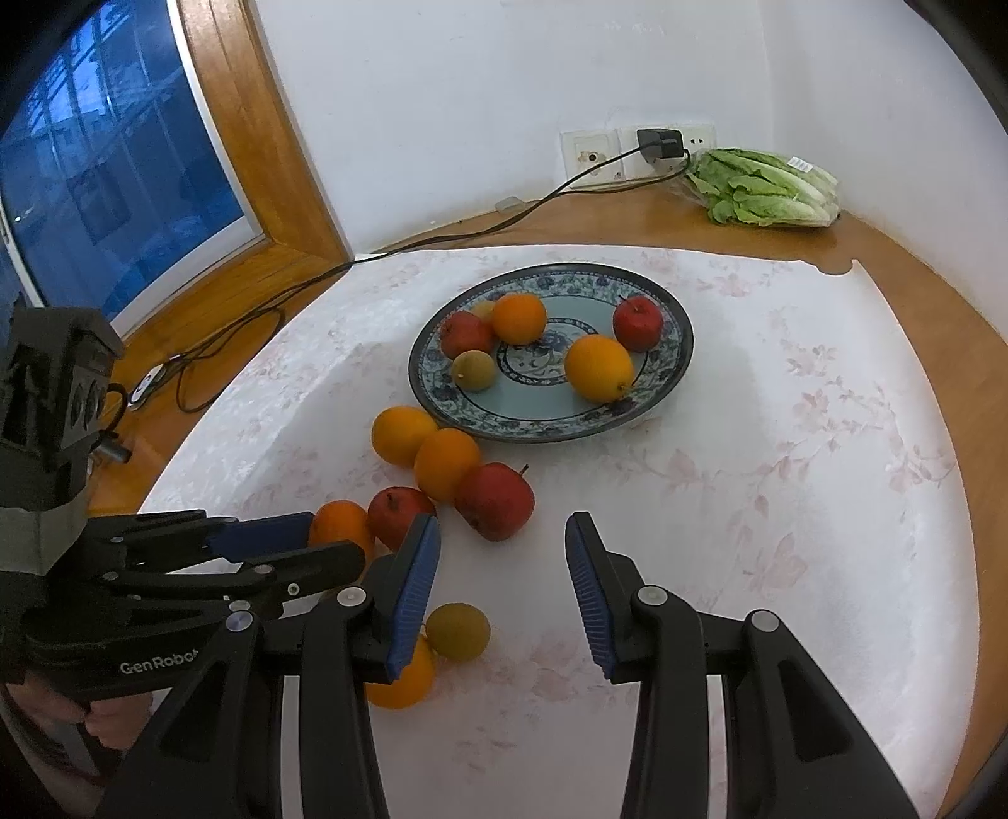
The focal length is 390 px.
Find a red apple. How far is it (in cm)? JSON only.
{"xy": [495, 499], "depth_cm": 15.4}
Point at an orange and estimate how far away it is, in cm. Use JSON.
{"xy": [520, 314], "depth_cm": 22.7}
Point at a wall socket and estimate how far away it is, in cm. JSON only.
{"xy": [698, 137], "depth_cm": 42.7}
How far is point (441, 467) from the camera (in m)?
0.17
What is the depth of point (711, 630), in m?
0.07
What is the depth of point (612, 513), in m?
0.17
